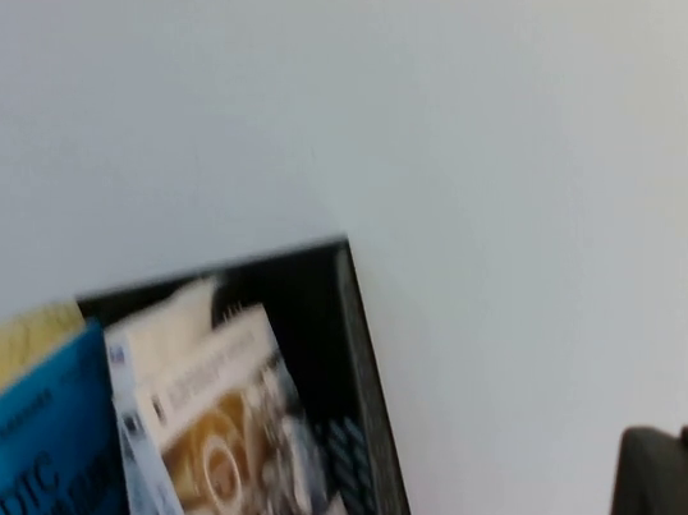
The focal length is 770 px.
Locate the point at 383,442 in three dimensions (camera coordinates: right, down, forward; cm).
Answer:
(2.9, 14.0, 58.2)

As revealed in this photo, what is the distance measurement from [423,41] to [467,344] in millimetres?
222

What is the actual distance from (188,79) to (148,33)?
1.62 inches

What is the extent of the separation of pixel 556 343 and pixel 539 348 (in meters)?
0.014

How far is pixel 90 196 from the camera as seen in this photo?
58.9 centimetres

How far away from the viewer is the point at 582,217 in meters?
0.549

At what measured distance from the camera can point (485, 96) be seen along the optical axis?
540 mm

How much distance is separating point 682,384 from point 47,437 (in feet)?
1.445

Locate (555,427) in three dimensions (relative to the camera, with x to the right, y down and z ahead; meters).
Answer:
(0.161, 0.130, 0.586)

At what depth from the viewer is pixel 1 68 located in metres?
0.577

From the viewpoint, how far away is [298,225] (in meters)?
0.576

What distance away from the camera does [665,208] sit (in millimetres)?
538

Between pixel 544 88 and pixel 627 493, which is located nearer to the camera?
pixel 627 493

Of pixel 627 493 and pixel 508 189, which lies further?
pixel 508 189

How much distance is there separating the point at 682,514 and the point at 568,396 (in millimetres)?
514

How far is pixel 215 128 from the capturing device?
22.32 inches

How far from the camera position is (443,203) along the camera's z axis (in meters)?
0.560

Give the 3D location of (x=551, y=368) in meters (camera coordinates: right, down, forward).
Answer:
(0.156, 0.083, 0.576)

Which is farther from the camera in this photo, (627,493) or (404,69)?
(404,69)

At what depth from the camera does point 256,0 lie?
21.50 inches

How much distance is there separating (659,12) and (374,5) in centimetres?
18.8
